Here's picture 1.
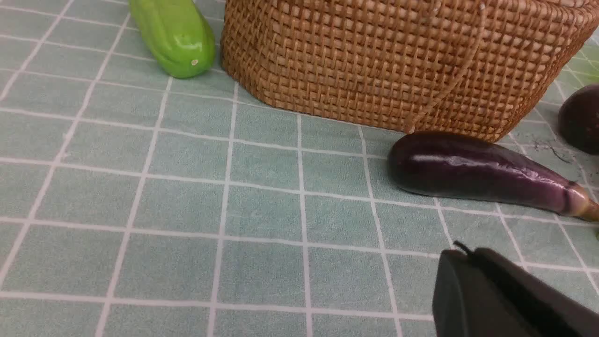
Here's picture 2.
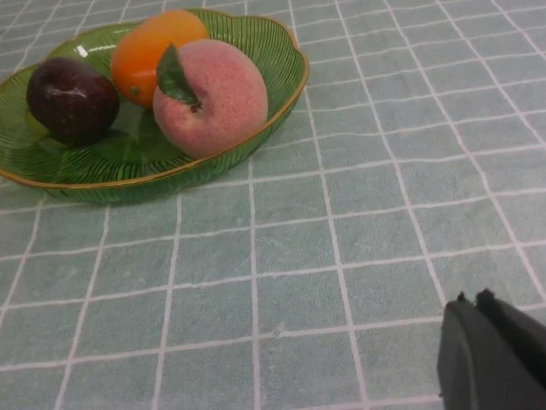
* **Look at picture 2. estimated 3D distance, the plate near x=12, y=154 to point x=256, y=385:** 26cm
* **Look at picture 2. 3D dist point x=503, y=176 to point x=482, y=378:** 26cm
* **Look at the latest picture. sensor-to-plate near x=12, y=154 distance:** 38cm
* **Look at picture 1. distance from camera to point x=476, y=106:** 31cm
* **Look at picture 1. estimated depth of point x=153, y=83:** 32cm
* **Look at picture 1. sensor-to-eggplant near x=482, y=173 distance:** 29cm
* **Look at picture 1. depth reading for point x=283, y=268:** 23cm
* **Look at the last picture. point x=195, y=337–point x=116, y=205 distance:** 13cm
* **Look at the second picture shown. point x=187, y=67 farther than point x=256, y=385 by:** 8cm
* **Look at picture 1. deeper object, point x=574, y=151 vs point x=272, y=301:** point x=574, y=151
